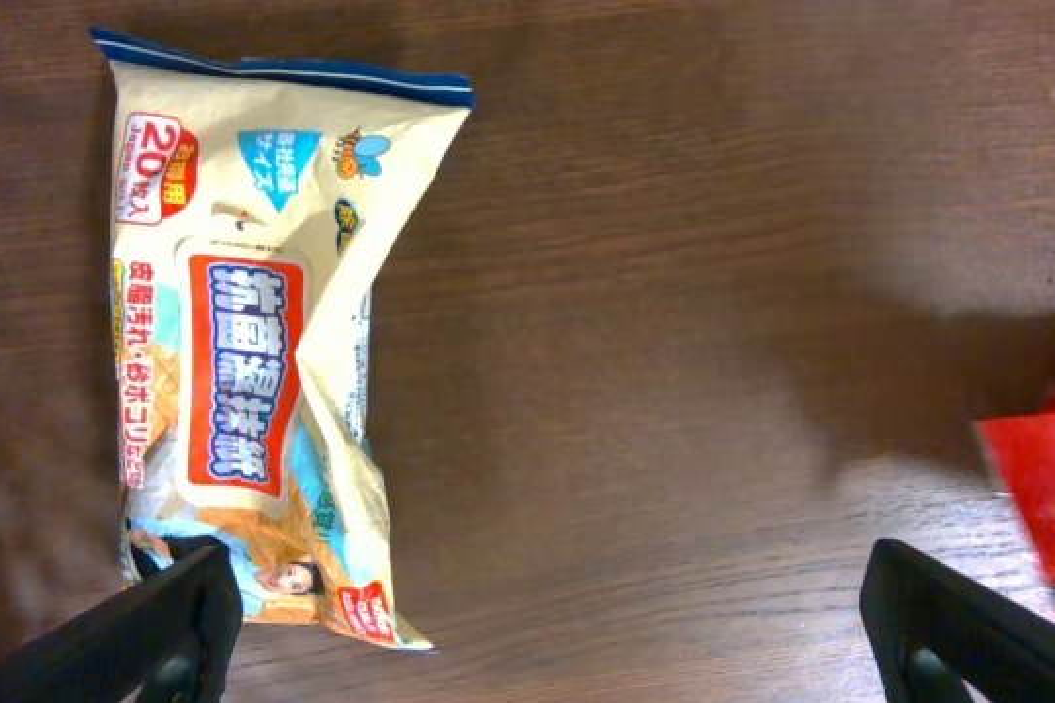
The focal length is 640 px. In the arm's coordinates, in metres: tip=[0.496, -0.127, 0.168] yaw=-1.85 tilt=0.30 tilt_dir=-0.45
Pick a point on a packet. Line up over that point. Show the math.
Packet: pixel (276, 155)
Going straight down, the gripper lands at: (532, 366)
Error right in the picture ≈ -0.083 m
Error up in the picture ≈ 0.077 m
Picture right, in the arm's axes = (cos(yaw), sin(yaw)) = (cos(-1.85), sin(-1.85)) = (-0.276, -0.961)
Picture up, in the arm's axes = (-sin(yaw), cos(yaw)) = (0.961, -0.276)
Move = error right × picture right + error up × picture up = -0.083 × (-0.276, -0.961) + 0.077 × (0.961, -0.276) = (0.097, 0.059) m
Goal = tip + move = (0.496, -0.127) + (0.097, 0.059) = (0.593, -0.068) m
Distance to move = √(0.097² + 0.059²) = 0.114 m
Lined up before moving (within 0.02 m)? 0.114 ≥ 0.02, so no
